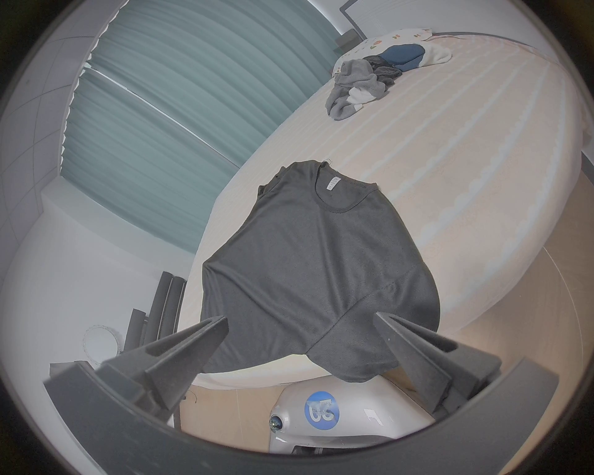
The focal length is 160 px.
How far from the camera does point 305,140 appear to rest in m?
0.54

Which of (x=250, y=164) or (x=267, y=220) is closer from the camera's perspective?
(x=267, y=220)

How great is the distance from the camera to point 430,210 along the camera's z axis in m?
0.16

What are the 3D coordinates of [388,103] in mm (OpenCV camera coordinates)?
(238, -347, 302)

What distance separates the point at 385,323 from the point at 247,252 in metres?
0.39

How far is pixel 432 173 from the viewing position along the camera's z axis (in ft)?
0.56

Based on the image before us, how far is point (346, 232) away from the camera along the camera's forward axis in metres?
0.23

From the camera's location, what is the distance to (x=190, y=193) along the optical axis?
1.69 m

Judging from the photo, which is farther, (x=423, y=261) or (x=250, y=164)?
(x=250, y=164)

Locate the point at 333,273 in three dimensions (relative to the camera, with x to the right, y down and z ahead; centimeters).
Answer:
(5.1, 4.9, 21.5)

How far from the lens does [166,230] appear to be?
194.5cm

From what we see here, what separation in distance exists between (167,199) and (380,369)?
7.826ft

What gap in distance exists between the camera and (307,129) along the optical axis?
59.5cm

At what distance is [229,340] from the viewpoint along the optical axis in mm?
306

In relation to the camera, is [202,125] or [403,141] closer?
[403,141]

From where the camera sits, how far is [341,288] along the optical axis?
0.20 meters

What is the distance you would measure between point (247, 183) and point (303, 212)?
1.991 ft

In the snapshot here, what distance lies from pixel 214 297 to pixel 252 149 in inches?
59.25

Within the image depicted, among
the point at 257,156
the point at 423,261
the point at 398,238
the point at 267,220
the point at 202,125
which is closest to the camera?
the point at 423,261

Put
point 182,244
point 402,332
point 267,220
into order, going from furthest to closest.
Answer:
point 182,244 → point 267,220 → point 402,332

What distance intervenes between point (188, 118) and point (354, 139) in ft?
5.50

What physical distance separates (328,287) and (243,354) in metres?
0.22

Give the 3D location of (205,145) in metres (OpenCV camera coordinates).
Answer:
(-0.926, -0.939, 1.354)
